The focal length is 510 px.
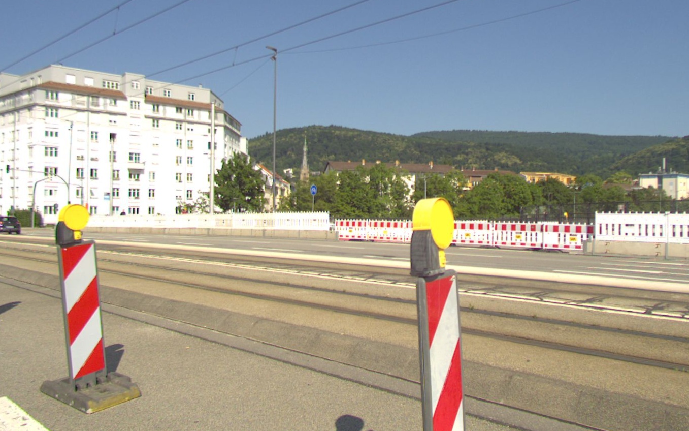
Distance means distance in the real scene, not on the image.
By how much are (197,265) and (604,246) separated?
13.4 metres

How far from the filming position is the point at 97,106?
78431 millimetres

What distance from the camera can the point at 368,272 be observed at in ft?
34.0

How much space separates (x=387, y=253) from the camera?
18.2 metres

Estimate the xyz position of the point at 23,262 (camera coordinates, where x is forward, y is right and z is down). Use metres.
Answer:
(12.77, -8.01, 1.13)

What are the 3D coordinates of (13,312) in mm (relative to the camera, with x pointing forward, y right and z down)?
(7316, -4706, 1337)

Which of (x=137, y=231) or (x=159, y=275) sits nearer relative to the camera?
(x=159, y=275)

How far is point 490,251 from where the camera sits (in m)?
19.4

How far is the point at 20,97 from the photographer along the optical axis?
76.5 meters

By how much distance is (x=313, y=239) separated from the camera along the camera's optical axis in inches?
1062

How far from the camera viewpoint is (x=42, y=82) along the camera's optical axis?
78.7 metres

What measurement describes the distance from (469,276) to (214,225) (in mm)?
26486

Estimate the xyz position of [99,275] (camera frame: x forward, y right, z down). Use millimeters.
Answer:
(10010, -4803, 1139)

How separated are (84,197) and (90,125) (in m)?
10.8

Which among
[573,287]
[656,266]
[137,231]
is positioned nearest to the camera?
[573,287]

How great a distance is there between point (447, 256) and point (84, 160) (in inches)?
2959

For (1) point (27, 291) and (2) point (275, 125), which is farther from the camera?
(2) point (275, 125)

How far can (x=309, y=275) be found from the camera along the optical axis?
9.62 meters

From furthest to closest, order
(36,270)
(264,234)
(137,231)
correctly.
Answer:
(137,231), (264,234), (36,270)

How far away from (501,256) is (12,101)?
8586 centimetres

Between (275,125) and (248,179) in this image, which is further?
(248,179)

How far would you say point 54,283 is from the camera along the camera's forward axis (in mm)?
9382

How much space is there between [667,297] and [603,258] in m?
9.84
